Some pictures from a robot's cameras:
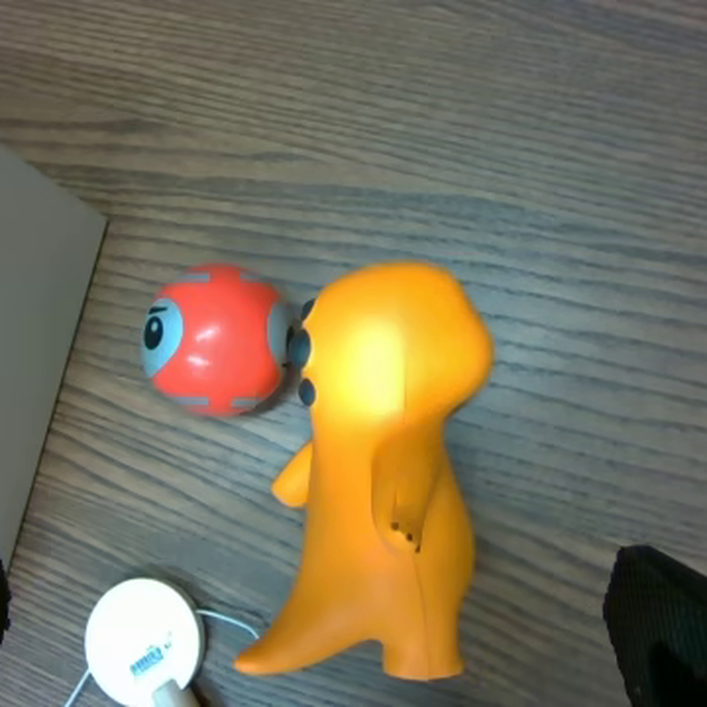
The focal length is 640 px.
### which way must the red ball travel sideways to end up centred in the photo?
right

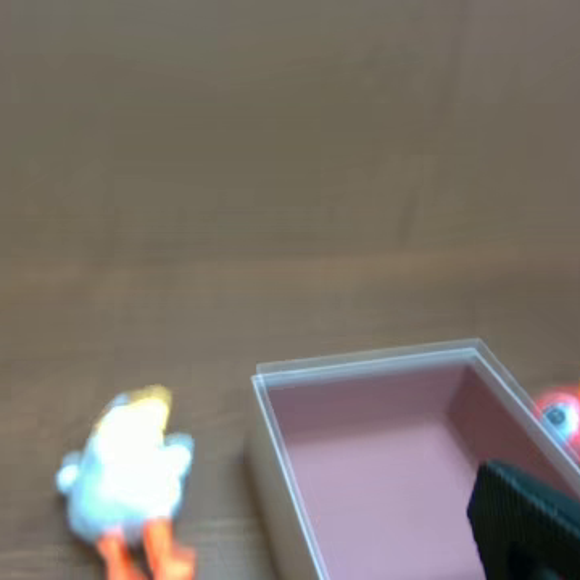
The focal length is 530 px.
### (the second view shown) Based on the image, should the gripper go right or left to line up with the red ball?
right

